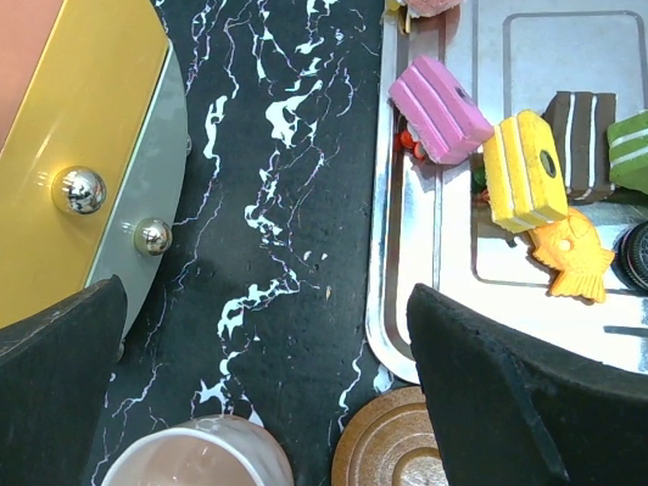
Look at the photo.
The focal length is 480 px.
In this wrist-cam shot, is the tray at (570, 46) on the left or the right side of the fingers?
Right.

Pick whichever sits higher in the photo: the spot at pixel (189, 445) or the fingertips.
The fingertips.

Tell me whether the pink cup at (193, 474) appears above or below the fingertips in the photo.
Below.

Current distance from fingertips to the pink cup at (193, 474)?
7.9 in.

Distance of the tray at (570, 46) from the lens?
12.9 in.

